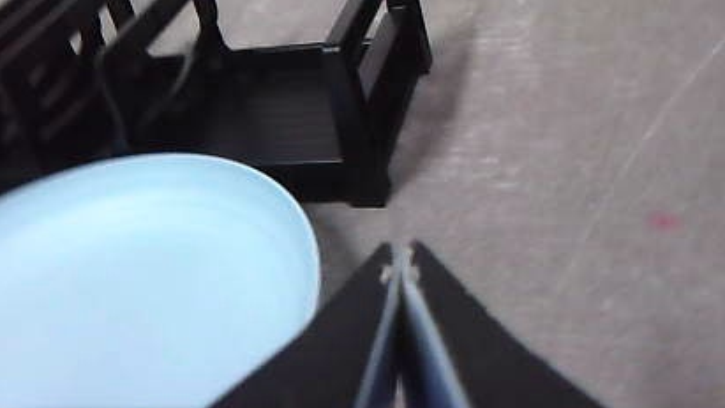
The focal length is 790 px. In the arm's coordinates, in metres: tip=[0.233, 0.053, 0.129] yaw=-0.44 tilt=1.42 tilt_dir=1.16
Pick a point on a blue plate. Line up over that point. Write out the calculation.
Blue plate: pixel (73, 306)
Where the gripper would land: below the picture
Error right in the picture ≈ -0.162 m
Error up in the picture ≈ 0.152 m
Picture right, in the arm's axes = (cos(yaw), sin(yaw)) = (cos(-0.44), sin(-0.44)) = (0.905, -0.426)
Picture up, in the arm's axes = (-sin(yaw), cos(yaw)) = (0.426, 0.905)
Move = error right * picture right + error up * picture up = -0.162 * (0.905, -0.426) + 0.152 * (0.426, 0.905) = (-0.082, 0.207) m
New position = tip + move = (0.233, 0.053) + (-0.082, 0.207) = (0.151, 0.260) m
Distance to move = sqrt((-0.082)^2 + 0.207^2) = 0.223 m
Lined up before the move (within 0.02 m)? 0.223 >= 0.02, so no
